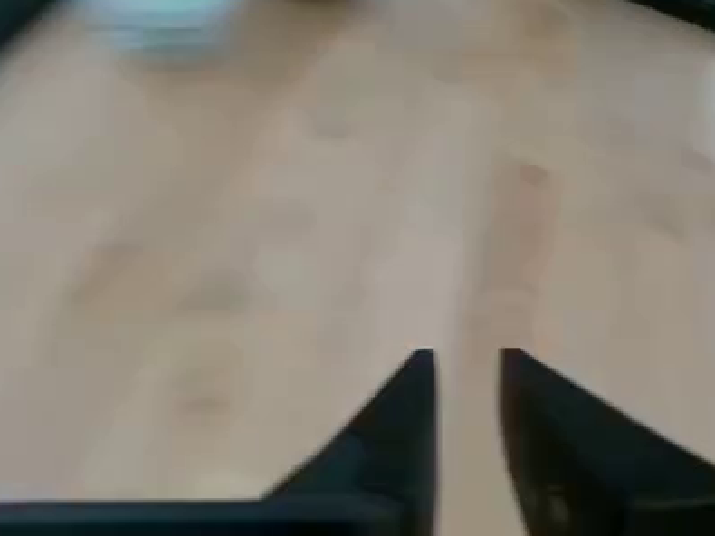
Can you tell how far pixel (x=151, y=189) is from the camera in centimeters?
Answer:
33.3 centimetres.
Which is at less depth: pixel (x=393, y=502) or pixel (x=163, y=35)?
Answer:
Pixel (x=393, y=502).
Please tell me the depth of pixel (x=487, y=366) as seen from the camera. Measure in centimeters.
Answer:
30.9 centimetres.
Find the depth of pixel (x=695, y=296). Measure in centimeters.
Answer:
36.2 centimetres.
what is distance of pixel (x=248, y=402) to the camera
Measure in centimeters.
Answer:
27.7 centimetres.
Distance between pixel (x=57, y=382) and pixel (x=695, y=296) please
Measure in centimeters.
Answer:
36.5 centimetres.
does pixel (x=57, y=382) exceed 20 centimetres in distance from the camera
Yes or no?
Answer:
Yes.
